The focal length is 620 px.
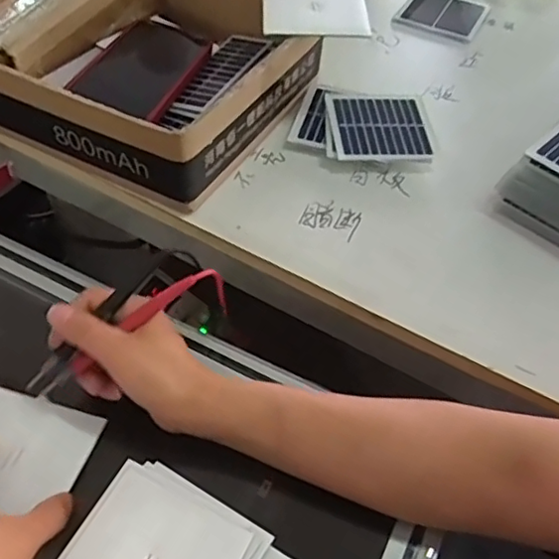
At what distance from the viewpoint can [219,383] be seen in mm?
385

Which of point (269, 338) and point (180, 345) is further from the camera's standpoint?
point (269, 338)

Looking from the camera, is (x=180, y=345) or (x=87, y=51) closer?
(x=180, y=345)

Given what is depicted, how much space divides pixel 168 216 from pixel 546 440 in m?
0.310

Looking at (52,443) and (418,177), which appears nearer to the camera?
(52,443)

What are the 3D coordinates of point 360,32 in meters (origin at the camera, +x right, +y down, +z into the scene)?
(0.068, -0.205, 0.517)

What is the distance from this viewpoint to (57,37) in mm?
521

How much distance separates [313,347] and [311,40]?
0.277 m

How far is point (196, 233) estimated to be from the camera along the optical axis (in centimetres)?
48.0

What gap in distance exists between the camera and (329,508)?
0.422 m

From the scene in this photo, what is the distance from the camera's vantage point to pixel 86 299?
40.5 cm

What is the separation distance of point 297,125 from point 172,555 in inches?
14.38

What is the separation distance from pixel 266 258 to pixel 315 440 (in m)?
0.143

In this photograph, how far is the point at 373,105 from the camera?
56.1cm

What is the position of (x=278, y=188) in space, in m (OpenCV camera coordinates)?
(-0.001, -0.074, 0.503)

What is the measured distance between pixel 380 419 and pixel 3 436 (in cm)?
25.2

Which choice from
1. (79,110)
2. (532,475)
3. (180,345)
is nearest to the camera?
(532,475)

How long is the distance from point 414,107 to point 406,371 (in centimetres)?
23.7

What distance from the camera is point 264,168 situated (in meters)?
0.521

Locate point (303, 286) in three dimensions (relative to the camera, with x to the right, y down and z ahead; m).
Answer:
(0.018, 0.005, 0.454)

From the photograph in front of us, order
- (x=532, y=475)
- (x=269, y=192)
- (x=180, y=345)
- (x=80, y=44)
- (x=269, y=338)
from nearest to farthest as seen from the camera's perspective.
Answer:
(x=532, y=475) → (x=180, y=345) → (x=269, y=192) → (x=80, y=44) → (x=269, y=338)

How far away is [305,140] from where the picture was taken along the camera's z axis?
53.0cm

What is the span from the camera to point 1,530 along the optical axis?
318 millimetres
